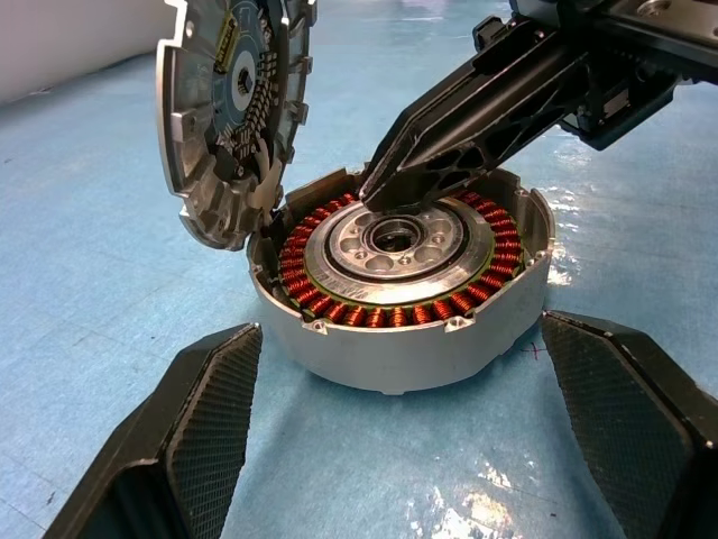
* **depth to the point at x=401, y=128 (centimetres):** 14.0
* **est. distance the silver hub located at x=392, y=238 to the point at x=130, y=380 (centimetres):** 9.4
* **the point at x=634, y=500 z-depth (centimetres):** 7.1
* **viewer distance to the silver hub located at x=392, y=238 (centimetres):** 14.0
* **the point at x=536, y=413 z-depth (centimetres):** 11.5
* **the point at x=286, y=36 z distance from camera (centimetres):** 12.6
